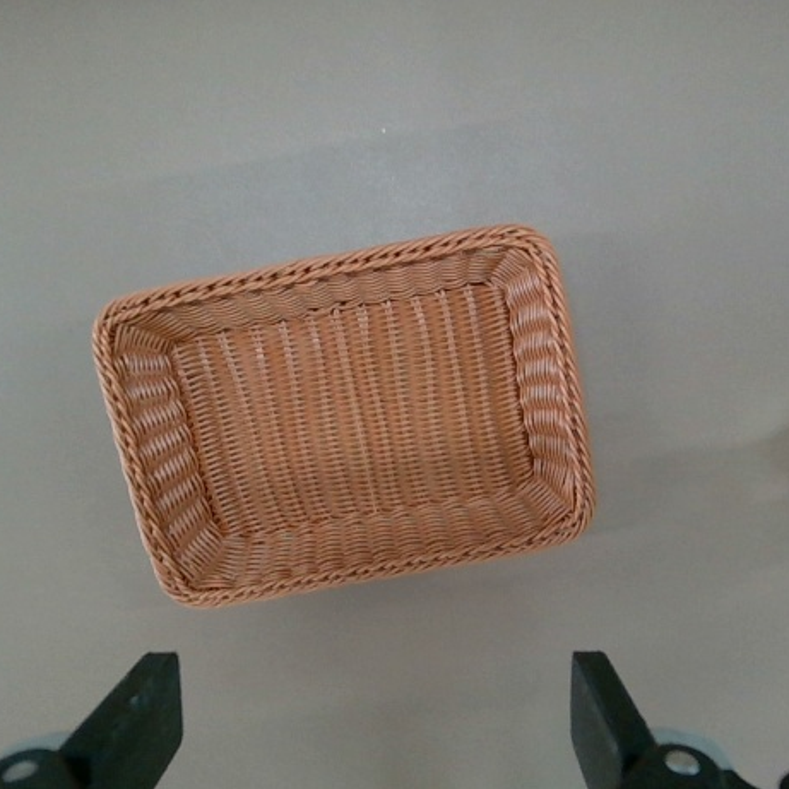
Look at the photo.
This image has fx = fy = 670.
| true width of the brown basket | 24.0 centimeters |
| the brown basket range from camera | 54.1 centimeters |
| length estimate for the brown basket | 33.7 centimeters |
